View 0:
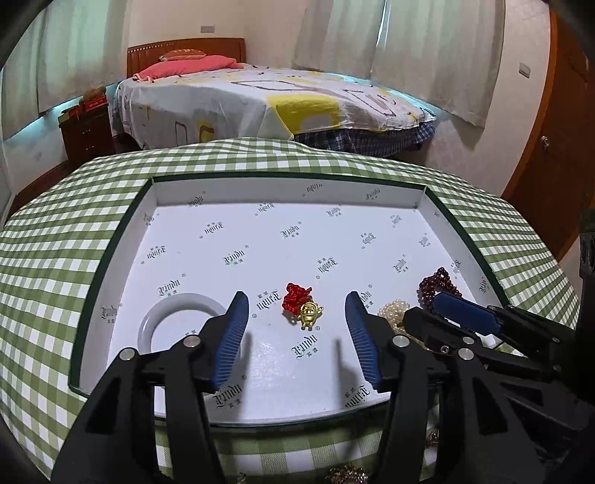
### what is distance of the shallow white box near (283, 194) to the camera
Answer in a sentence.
The camera sees the shallow white box near (283, 194) at a depth of 0.238 metres.

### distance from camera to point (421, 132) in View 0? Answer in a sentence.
Point (421, 132) in View 0 lies at roughly 1.141 metres from the camera.

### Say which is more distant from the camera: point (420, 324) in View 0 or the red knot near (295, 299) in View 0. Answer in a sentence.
Given point (420, 324) in View 0 and the red knot near (295, 299) in View 0, the farther one from the lens is the red knot near (295, 299) in View 0.

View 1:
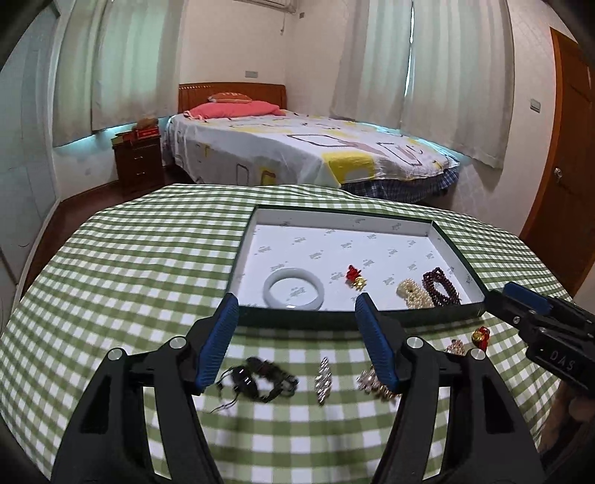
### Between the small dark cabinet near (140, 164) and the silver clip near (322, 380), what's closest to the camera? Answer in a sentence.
For the small dark cabinet near (140, 164) versus the silver clip near (322, 380), closer to the camera is the silver clip.

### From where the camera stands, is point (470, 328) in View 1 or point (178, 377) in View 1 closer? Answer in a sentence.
Of point (470, 328) in View 1 and point (178, 377) in View 1, the lower depth value goes to point (178, 377) in View 1.

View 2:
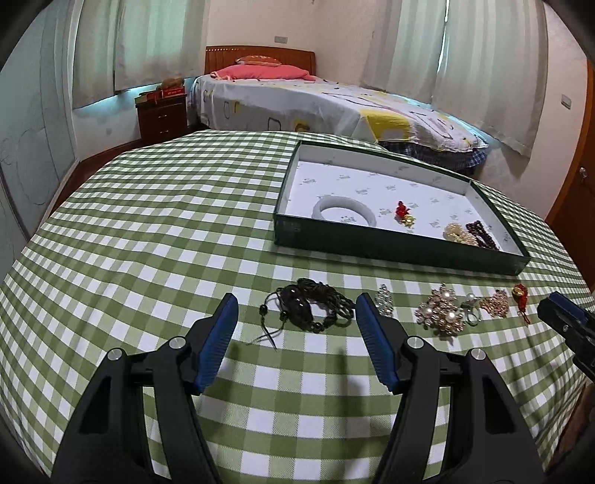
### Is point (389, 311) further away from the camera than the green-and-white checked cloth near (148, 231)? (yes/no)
No

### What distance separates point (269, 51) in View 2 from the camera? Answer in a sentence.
The camera's distance to point (269, 51) in View 2 comes out to 1.881 metres.

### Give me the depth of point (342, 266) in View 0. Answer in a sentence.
From where the picture was taken, point (342, 266) in View 0 is about 0.190 metres away.

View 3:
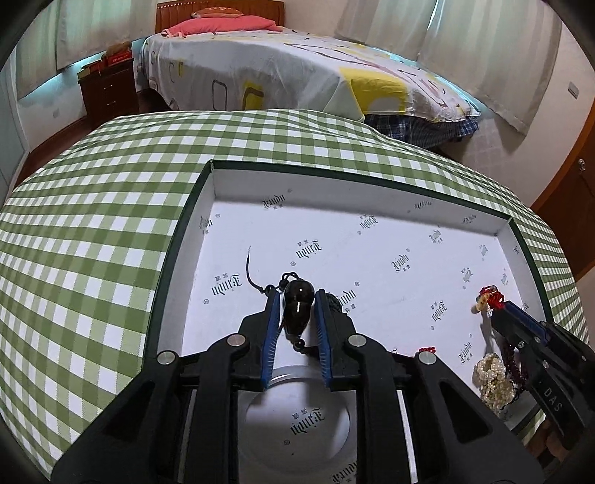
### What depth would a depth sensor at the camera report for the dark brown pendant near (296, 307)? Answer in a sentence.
From where the picture was taken, the dark brown pendant near (296, 307) is about 0.114 metres away.

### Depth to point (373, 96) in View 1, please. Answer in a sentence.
The camera is separated from point (373, 96) in View 1 by 1.624 metres.

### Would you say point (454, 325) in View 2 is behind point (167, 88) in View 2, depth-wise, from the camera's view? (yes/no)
No

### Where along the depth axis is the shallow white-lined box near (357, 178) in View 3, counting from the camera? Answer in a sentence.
The estimated depth of the shallow white-lined box near (357, 178) in View 3 from the camera is 0.161 metres.

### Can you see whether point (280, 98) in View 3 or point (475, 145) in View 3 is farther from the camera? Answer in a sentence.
When point (280, 98) in View 3 and point (475, 145) in View 3 are compared by camera distance, the farther is point (475, 145) in View 3.

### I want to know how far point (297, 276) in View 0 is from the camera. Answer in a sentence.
Along the camera's viewing axis, point (297, 276) in View 0 is 0.178 metres out.

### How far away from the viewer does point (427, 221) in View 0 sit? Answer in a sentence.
The scene depth at point (427, 221) in View 0 is 0.256 metres.

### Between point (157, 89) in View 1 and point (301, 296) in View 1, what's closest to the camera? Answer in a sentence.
Of point (301, 296) in View 1 and point (157, 89) in View 1, the one nearer the lens is point (301, 296) in View 1.

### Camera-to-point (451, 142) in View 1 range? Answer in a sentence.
Point (451, 142) in View 1 sits 1.269 metres from the camera.

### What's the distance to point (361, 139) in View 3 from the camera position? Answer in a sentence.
Point (361, 139) in View 3 has a depth from the camera of 0.282 metres.

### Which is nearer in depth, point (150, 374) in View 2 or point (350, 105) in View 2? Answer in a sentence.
Looking at point (150, 374) in View 2 and point (350, 105) in View 2, what sits nearer the lens is point (150, 374) in View 2.

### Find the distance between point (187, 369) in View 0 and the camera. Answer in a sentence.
Looking through the camera, point (187, 369) in View 0 is about 0.059 metres away.

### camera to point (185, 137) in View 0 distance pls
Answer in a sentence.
The camera is separated from point (185, 137) in View 0 by 0.610 metres.

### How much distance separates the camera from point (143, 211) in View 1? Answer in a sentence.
Along the camera's viewing axis, point (143, 211) in View 1 is 0.394 metres out.

